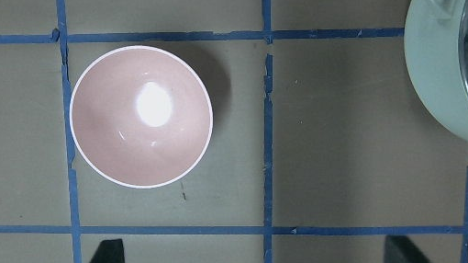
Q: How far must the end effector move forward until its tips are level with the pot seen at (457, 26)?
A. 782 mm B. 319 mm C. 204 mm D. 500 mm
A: C
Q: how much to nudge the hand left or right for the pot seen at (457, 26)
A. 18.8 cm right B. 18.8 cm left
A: A
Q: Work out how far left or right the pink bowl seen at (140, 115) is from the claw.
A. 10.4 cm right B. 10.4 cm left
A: B
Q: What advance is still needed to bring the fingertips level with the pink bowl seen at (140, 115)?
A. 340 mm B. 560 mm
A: A
